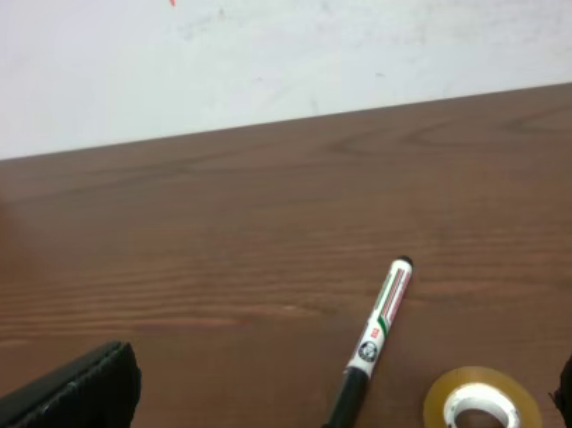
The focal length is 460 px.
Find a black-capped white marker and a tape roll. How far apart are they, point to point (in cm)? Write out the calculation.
Black-capped white marker: pixel (336, 427), depth ≈ 23.6 cm
Tape roll: pixel (471, 389), depth ≈ 23.2 cm
Gap across the image ≈ 7.2 cm
Depth gap = 23.6 - 23.2 = 0.4 cm
Straight-line distance = sqrt(gap across the image^2 + depth gap^2) = sqrt(7.2^2 + 0.4^2) = 7.2 cm
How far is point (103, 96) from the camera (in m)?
0.59
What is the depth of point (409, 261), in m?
0.34
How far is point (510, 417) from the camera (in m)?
0.22
